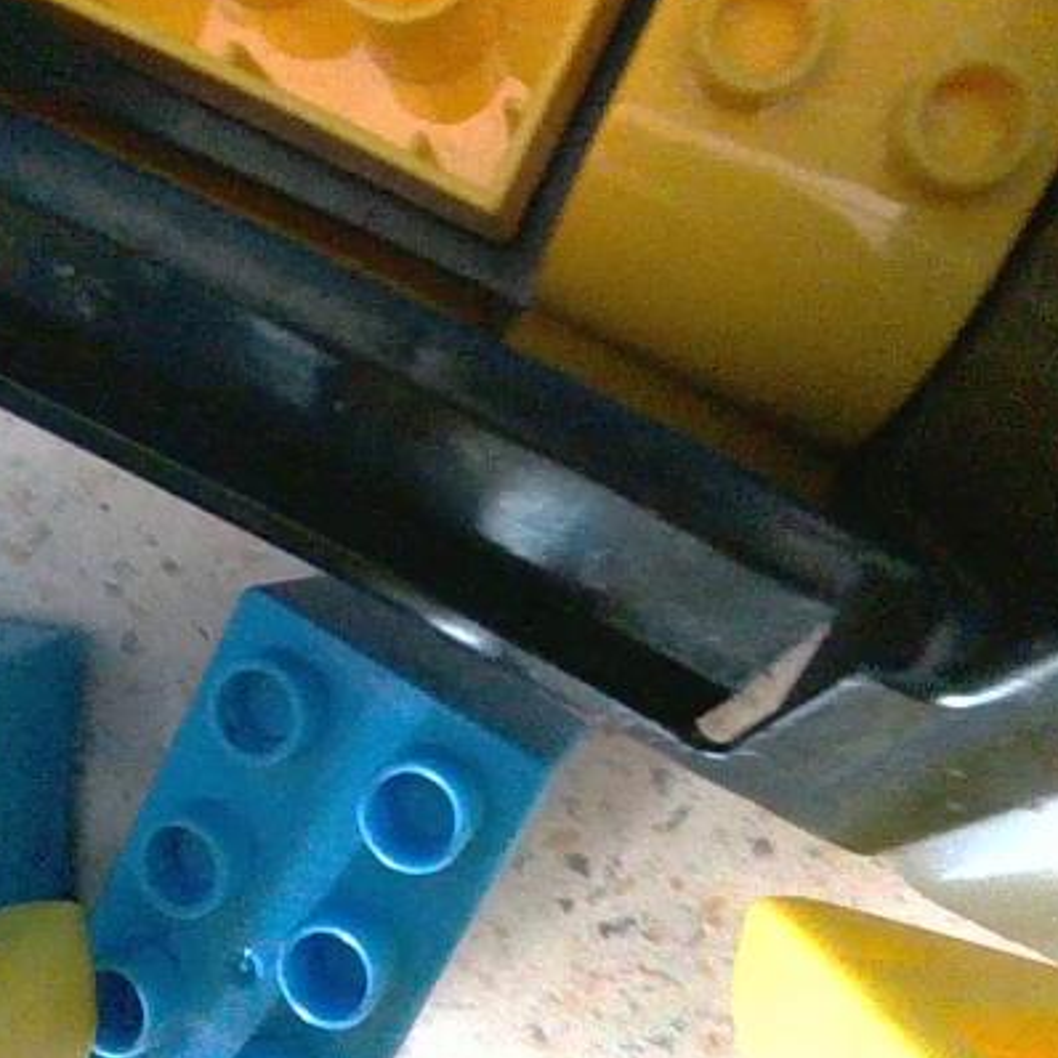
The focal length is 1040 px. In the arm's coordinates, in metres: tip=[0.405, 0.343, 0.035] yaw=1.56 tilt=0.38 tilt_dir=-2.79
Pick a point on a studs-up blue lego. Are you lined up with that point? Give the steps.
Studs-up blue lego: at (315, 889)
Where the gripper would land: (416, 940)
Offset right in the picture ≈ -0.009 m
Offset up in the picture ≈ 0.005 m
Picture right, in the arm's axes = (cos(yaw), sin(yaw)) = (cos(1.56), sin(1.56)) = (0.011, 1.000)
Picture up, in the arm's axes = (-sin(yaw), cos(yaw)) = (-1.000, 0.011)
Move = offset right * picture right + offset up * picture up = -0.009 * (0.011, 1.000) + 0.005 * (-1.000, 0.011) = (-0.005, -0.009) m
New position = tip + move = (0.405, 0.343) + (-0.005, -0.009) = (0.400, 0.334) m
Length of the move = sqrt((-0.005)^2 + (-0.009)^2) = 0.010 m
Lined up (within 0.02 m)? 0.010 < 0.02, so yes
